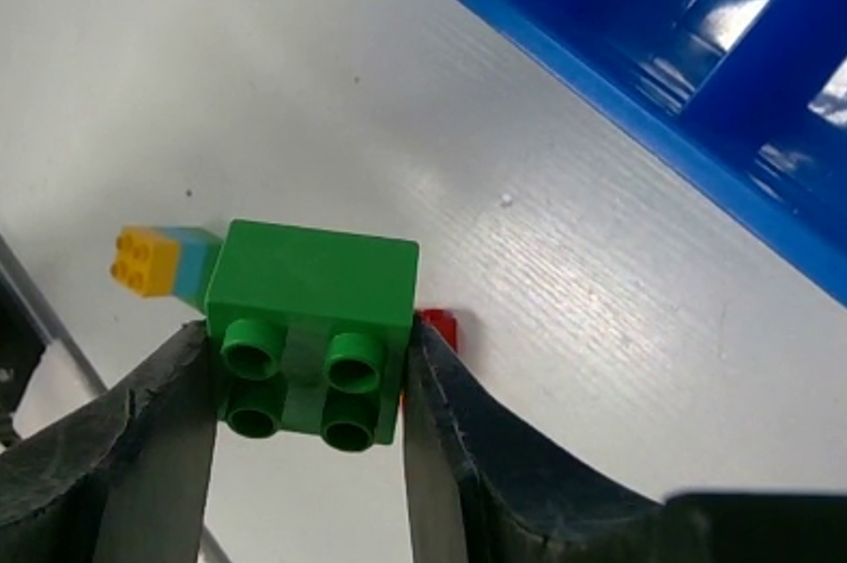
If a torch held at the camera lights two identical objects, which ends up lit more strongly, the yellow brick seen at [147, 256] or the green brick seen at [310, 306]?
1: the green brick
2: the yellow brick
1
Which direction should the green brick seen at [310, 306] be nudged, left or right, to bring it sideways toward the yellow brick seen at [147, 256] in the picture?
1: left
2: right
1
A person faces the camera. To push the yellow brick seen at [147, 256] toward the green brick seen at [310, 306], which way should they slide it, their right or left?
1: left
2: right
1
